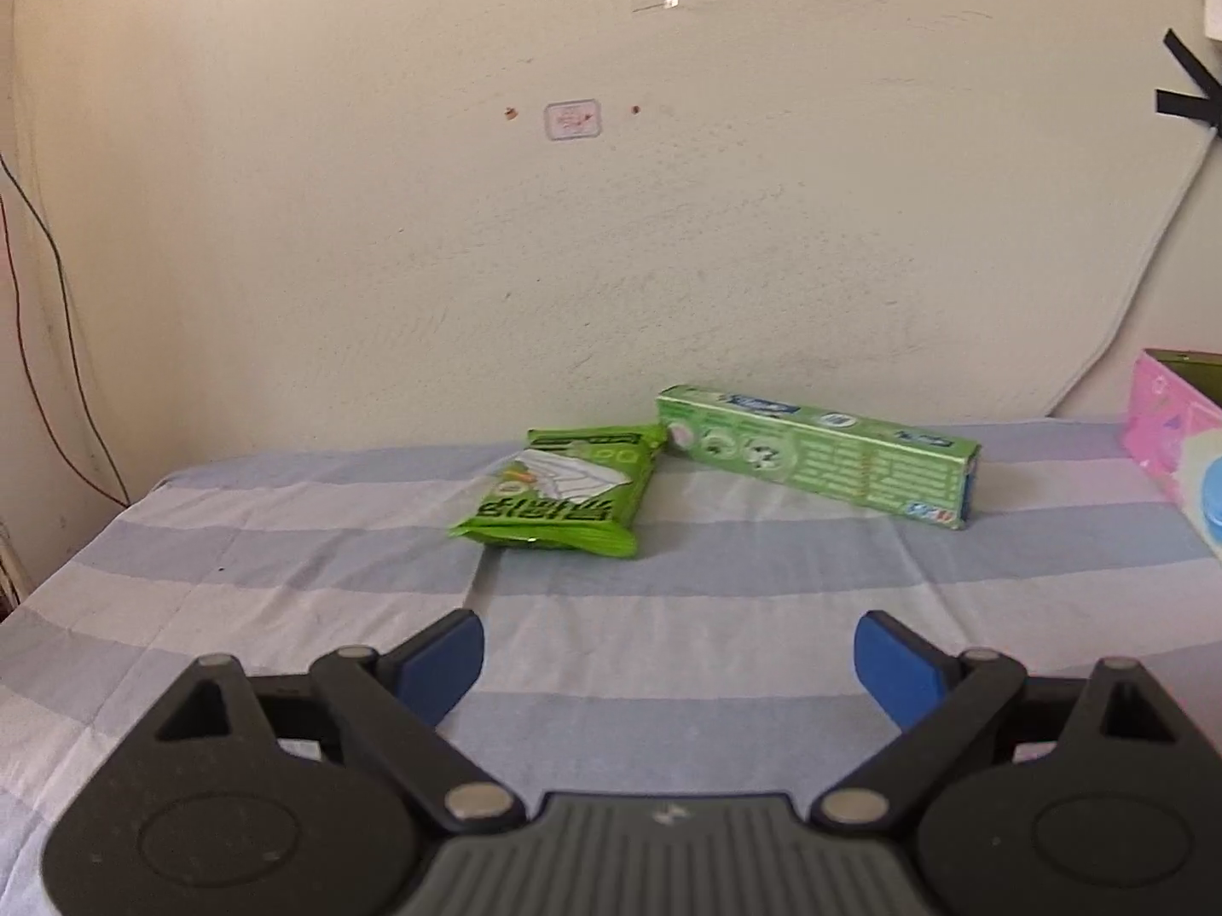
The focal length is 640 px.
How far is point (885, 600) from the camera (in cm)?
25.7
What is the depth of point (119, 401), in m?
0.441
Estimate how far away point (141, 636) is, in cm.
25.5
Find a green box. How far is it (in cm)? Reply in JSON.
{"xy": [883, 465], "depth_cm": 31.3}
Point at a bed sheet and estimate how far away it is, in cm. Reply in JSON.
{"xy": [693, 665], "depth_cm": 23.7}
